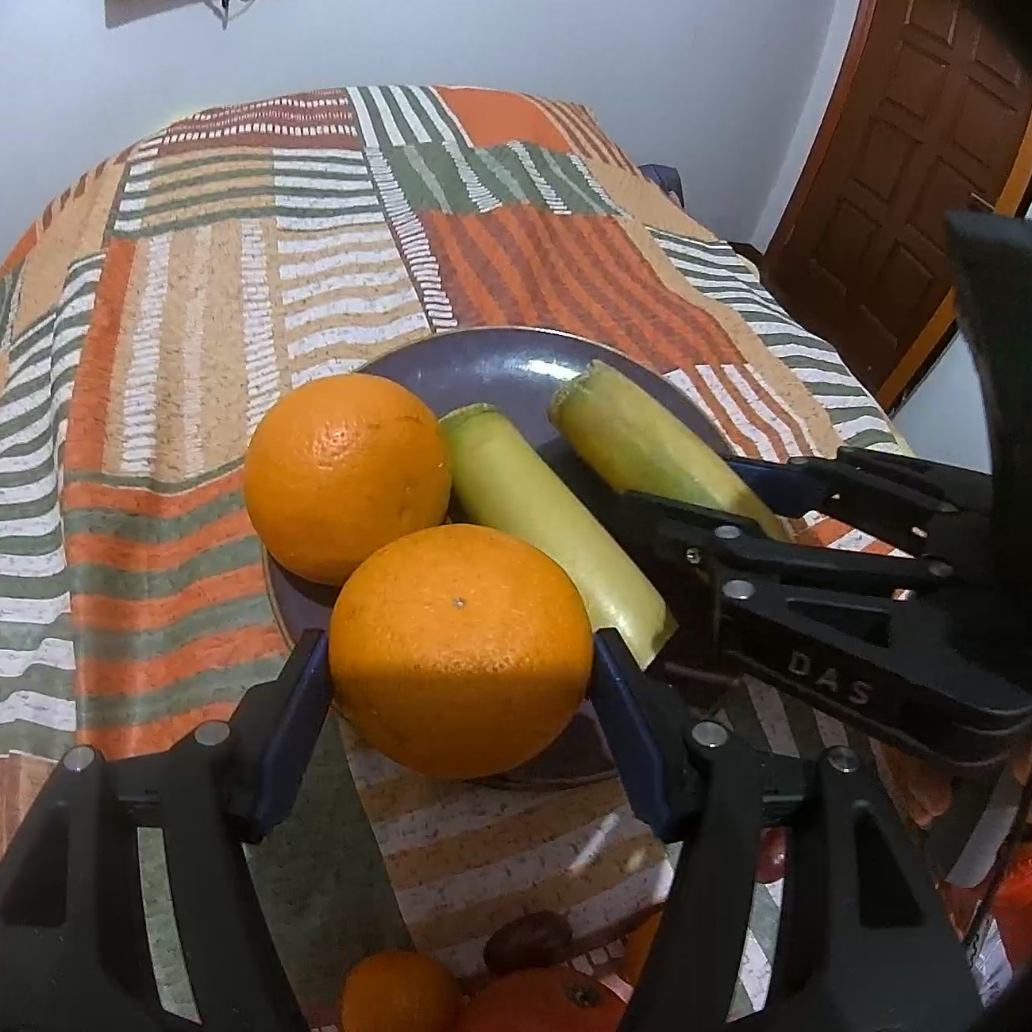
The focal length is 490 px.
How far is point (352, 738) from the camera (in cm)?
14.3
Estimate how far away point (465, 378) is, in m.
0.21
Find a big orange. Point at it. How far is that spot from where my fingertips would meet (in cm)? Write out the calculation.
Where the fingertips would meet: at (462, 640), depth ≈ 13.1 cm
Big orange: at (349, 460), depth ≈ 13.0 cm
Forward = object depth − fingertip depth = 13.0 − 13.1 = -0.1 cm
Right of the fingertips ≈ -3.1 cm
Down from the fingertips ≈ -4.9 cm
Distance = √(forward² + right² + down²) = √((-0.1)² + (-3.1)² + (-4.9)²) = 5.8 cm
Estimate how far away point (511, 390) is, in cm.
21.1
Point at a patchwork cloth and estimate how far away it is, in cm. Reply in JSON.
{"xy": [58, 582], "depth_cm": 15.6}
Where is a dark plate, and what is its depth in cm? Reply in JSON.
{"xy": [508, 367], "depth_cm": 21.5}
